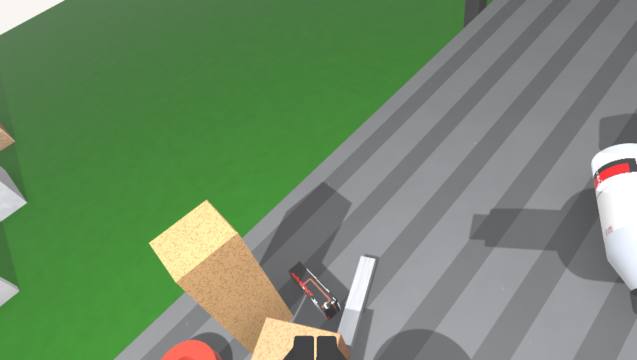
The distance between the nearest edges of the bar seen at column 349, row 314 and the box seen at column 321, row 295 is 0.005 m.
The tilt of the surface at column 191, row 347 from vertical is 90 degrees.
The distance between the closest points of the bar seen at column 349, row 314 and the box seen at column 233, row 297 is 0.047 m.
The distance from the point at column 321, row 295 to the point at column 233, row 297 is 0.093 m.
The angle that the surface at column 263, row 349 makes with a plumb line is 90 degrees.
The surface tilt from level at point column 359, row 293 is 0 degrees.
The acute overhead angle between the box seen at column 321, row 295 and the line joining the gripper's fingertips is 50 degrees.
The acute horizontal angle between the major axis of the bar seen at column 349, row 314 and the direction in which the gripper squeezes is 71 degrees.
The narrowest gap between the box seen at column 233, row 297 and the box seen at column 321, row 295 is 0.022 m.
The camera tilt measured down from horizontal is 48 degrees.
